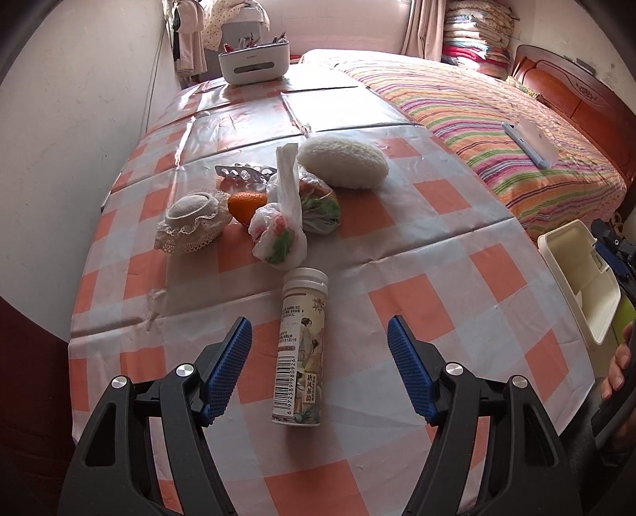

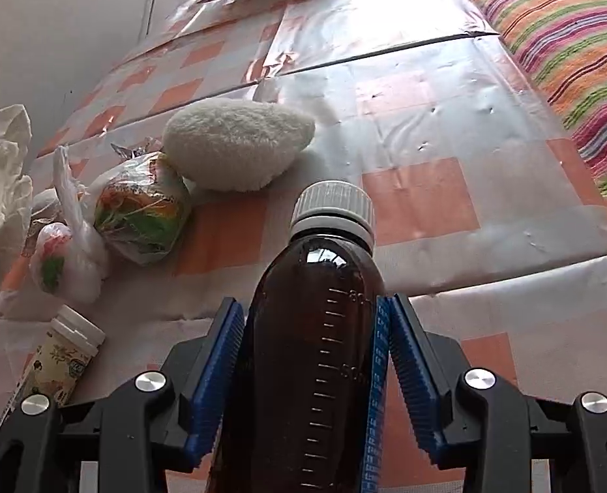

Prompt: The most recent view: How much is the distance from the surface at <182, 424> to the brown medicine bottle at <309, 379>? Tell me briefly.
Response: 3.1 centimetres

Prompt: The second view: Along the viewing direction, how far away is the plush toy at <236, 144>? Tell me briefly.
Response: 21.8 centimetres.

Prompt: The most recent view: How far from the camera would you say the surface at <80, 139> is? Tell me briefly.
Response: 42.7 centimetres or so.

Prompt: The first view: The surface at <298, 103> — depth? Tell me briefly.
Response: I'd say 42.7 centimetres.

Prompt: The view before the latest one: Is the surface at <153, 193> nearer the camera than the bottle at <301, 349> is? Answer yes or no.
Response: No.

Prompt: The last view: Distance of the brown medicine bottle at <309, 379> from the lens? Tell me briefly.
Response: 9.0 centimetres from the camera.

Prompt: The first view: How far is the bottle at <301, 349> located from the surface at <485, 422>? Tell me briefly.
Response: approx 15.3 centimetres

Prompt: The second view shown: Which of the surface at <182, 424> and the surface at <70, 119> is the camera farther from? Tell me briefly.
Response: My answer is the surface at <70, 119>.

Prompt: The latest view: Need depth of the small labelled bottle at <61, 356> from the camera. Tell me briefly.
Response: The depth is 18.0 centimetres.

